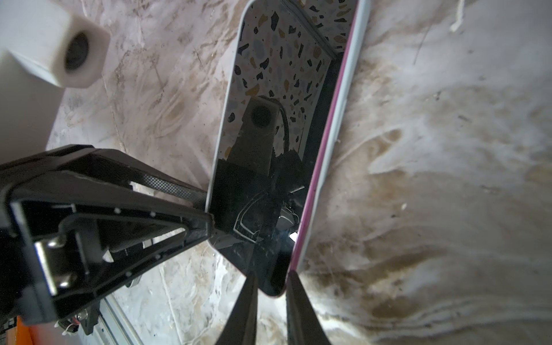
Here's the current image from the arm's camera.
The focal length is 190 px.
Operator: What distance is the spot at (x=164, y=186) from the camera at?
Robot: 5.3 inches
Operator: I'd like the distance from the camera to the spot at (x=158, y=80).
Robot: 7.1 inches
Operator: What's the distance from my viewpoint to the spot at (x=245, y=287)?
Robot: 3.2 inches
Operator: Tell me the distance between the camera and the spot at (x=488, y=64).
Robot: 2.8 inches
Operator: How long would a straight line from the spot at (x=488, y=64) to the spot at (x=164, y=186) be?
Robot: 6.8 inches
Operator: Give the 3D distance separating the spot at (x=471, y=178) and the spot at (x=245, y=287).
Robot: 3.9 inches
